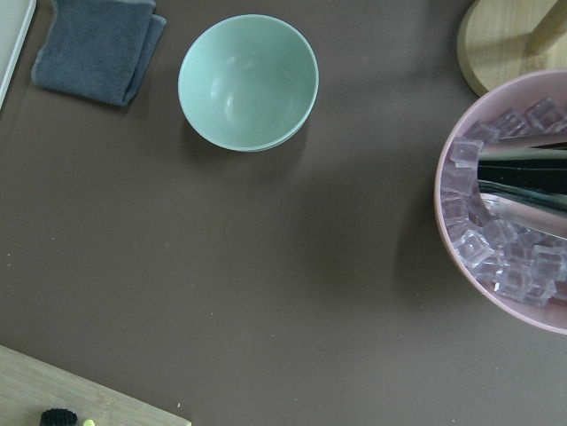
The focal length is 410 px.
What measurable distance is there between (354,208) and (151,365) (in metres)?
0.26

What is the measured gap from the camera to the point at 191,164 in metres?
0.44

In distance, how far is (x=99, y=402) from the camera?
0.41 metres

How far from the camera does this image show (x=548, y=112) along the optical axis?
339mm

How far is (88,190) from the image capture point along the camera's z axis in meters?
0.45

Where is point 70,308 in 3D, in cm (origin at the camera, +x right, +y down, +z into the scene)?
(-22.8, 10.3, 43.7)

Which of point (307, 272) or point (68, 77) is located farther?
point (68, 77)

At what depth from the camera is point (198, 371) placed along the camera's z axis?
41.2 cm

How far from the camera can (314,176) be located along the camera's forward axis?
1.391 ft

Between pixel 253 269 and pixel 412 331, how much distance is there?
0.543 feet

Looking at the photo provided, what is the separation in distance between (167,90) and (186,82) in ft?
0.22

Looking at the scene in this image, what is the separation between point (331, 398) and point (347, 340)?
2.22 inches

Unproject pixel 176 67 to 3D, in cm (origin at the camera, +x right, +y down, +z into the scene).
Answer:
(-12.1, -16.1, 46.0)

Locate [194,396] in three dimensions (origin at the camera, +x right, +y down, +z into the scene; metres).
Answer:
(-0.090, 0.184, 0.409)

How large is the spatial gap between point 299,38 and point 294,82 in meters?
0.04

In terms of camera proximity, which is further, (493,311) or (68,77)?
(68,77)

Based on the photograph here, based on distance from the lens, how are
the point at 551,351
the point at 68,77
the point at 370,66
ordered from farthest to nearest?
the point at 68,77, the point at 370,66, the point at 551,351

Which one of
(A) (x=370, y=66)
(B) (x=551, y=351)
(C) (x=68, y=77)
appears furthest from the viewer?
(C) (x=68, y=77)

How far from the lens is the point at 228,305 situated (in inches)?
16.40

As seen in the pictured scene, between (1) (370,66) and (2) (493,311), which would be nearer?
(2) (493,311)

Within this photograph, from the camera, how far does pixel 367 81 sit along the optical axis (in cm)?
43.1

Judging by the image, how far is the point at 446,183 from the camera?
0.34 m

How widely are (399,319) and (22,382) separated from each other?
0.39 meters
